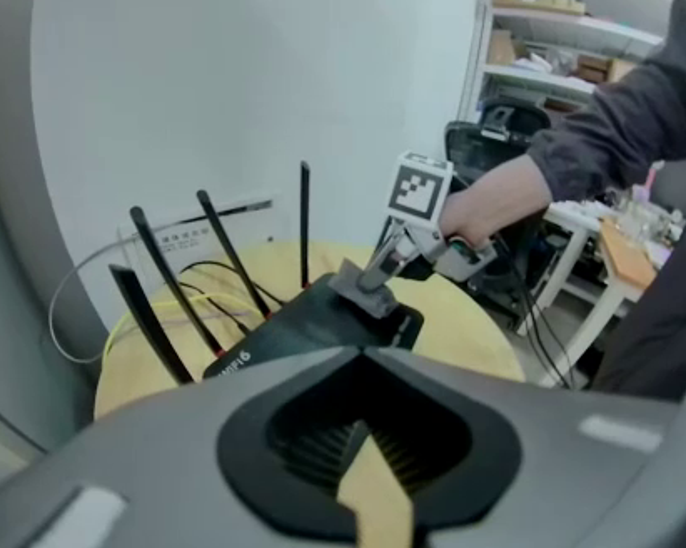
[INFO] closer to viewer the cloth seen at x=356, y=288 vs the spot at pixel x=241, y=131: the cloth seen at x=356, y=288
[INFO] more distant of the spot at pixel x=317, y=219 / the router seen at x=296, y=326: the spot at pixel x=317, y=219
[INFO] the spot at pixel x=506, y=179 camera range: 22.6 centimetres
